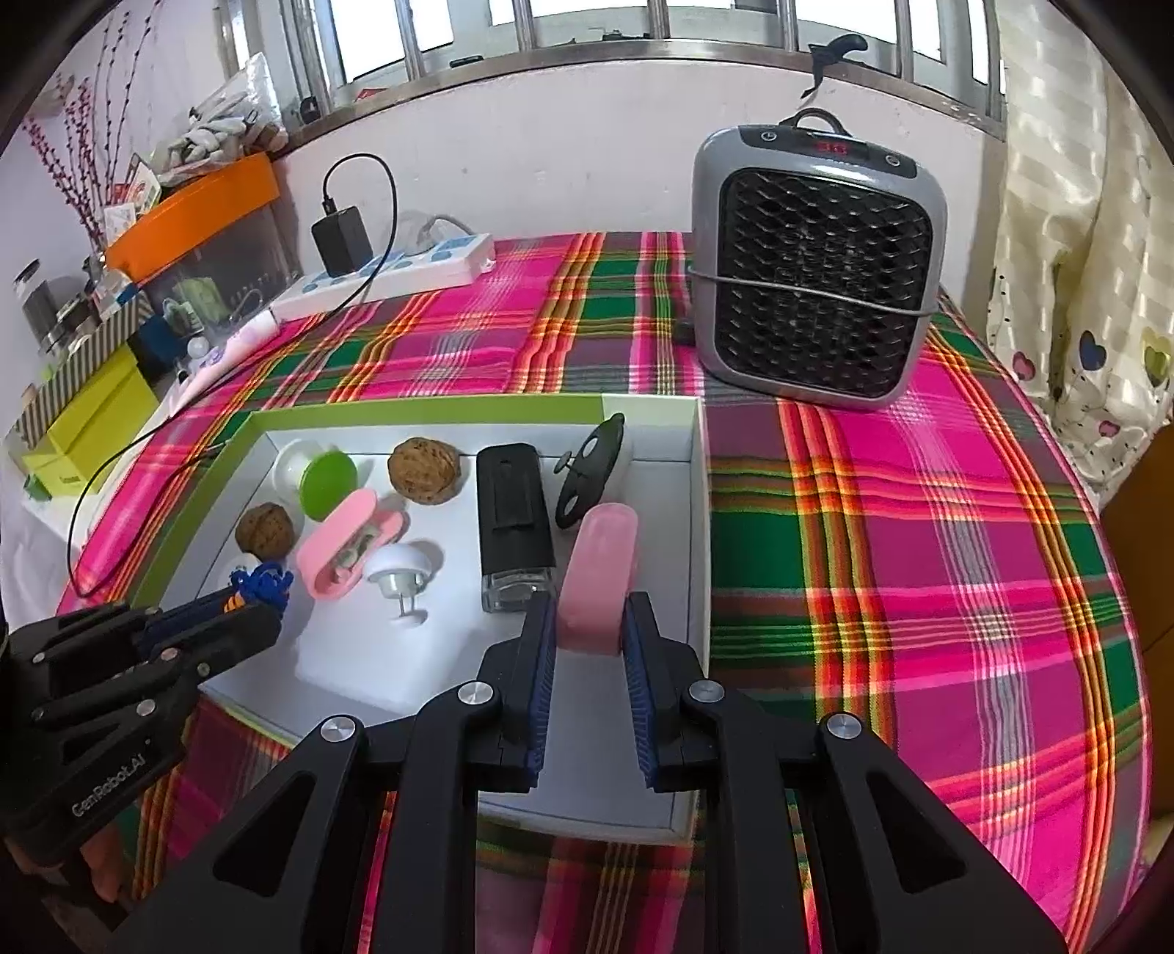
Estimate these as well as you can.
1. I'm trying to figure out the layout here. Is the pink case at pixel [601, 571] on the left or the right of the grey heater in the photo?
Left.
2. Vertically in the frame, which direction is the grey heater from the pink case at pixel [601, 571]: down or up?
Up.
3. If the gripper fingers can only open to 1.6 inches, is the pink case at pixel [601, 571] too wide to fit between them? (yes/no)
No.
